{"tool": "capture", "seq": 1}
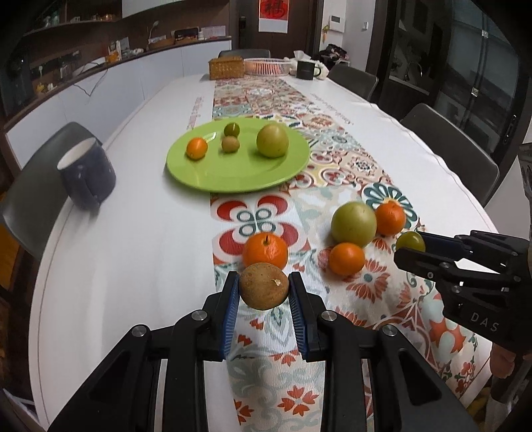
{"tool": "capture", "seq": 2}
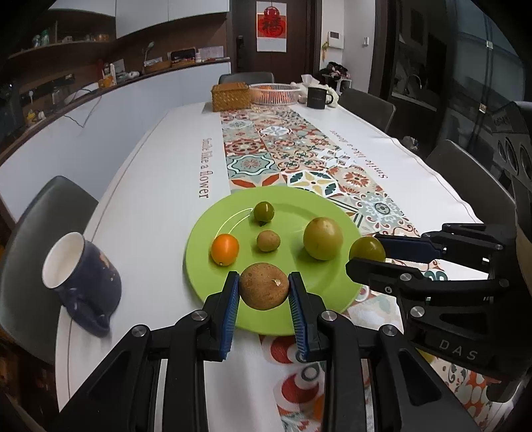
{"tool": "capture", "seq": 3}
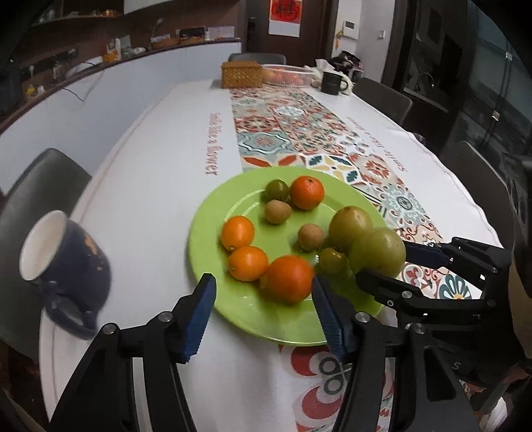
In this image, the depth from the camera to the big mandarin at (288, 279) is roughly 14.8 centimetres.
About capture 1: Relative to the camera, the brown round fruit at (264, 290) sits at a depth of 10.1 centimetres.
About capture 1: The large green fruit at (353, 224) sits 17.9 centimetres from the camera.
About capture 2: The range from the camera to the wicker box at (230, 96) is 69.0 centimetres.
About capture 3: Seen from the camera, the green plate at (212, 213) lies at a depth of 21.3 centimetres.
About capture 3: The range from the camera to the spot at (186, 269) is 19.0 centimetres.
